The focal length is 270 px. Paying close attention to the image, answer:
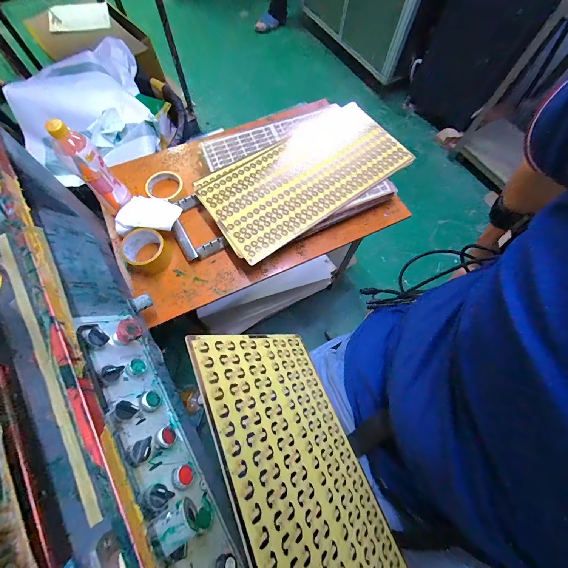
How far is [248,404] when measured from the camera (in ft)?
0.997

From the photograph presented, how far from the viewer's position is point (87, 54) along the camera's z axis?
86.6 cm

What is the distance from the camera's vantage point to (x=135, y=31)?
1.476 m

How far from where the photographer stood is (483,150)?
4.593 feet

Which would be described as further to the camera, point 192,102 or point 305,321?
point 192,102

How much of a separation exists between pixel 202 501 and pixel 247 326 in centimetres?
78.5

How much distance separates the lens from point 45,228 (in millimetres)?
473

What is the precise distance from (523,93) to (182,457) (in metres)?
2.084

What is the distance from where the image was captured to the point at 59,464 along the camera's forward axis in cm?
28.3

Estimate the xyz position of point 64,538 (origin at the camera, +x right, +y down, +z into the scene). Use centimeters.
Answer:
(-20.0, 23.1, 24.8)

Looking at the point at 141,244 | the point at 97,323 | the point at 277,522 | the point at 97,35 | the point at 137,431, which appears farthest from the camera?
the point at 97,35

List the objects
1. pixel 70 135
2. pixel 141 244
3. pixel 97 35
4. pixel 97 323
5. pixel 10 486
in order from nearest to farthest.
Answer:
pixel 10 486, pixel 97 323, pixel 70 135, pixel 141 244, pixel 97 35

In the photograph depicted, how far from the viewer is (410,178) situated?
1.519m

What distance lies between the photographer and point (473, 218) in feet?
4.767

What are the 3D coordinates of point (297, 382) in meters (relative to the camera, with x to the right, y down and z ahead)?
(0.020, 0.144, 0.402)

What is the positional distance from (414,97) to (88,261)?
7.378 feet

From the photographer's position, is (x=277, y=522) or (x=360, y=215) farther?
(x=360, y=215)

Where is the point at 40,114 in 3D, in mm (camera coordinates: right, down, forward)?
(-681, -474, 764)

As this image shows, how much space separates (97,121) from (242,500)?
101.1 centimetres

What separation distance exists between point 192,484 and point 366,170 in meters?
0.727

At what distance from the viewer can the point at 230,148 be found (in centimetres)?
70.8

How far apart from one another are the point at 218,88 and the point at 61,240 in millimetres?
1527
